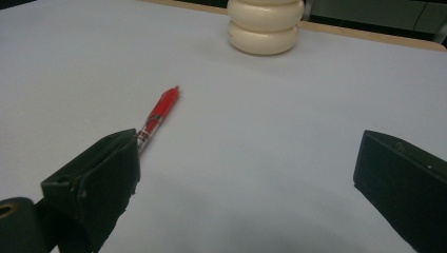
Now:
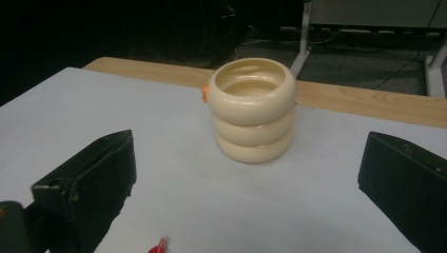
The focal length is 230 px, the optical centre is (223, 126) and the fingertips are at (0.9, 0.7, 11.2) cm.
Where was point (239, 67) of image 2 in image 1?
out of view
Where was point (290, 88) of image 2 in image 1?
out of view
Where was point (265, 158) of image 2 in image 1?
[270, 51]
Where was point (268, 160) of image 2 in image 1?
[273, 54]
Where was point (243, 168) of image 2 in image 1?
[249, 58]
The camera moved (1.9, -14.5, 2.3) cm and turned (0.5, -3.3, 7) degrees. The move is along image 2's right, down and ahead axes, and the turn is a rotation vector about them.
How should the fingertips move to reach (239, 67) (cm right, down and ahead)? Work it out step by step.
Match in image 1: out of view, so can't triangulate
Estimated depth: about 29.5 cm
Right of the camera = (x - centre x) * depth / focal length = (239 - 223) * 29.5 / 230 = 2.1 cm
Down from the camera = (y - centre y) * depth / focal length = (67 - 126) * 29.5 / 230 = -7.6 cm
Offset = (right, down, depth) - fingertips = (2.1, -7.6, 29.5) - (0.9, 0.7, 11.2) = (1.2, -8.3, 18.3) cm
Between the fingers? no
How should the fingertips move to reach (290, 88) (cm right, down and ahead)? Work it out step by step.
Match in image 1: out of view, so can't triangulate
Estimated depth: about 23.8 cm
Right of the camera = (x - centre x) * depth / focal length = (290 - 223) * 23.8 / 230 = 6.9 cm
Down from the camera = (y - centre y) * depth / focal length = (88 - 126) * 23.8 / 230 = -3.9 cm
Offset = (right, down, depth) - fingertips = (6.9, -3.9, 23.8) - (0.9, 0.7, 11.2) = (6.0, -4.6, 12.6) cm
Between the fingers? no
